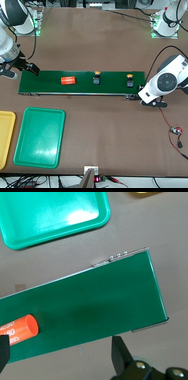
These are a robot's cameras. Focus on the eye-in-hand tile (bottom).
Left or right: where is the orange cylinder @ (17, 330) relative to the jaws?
From what I can see, left.

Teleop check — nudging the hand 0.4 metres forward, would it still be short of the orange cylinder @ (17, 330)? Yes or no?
No.

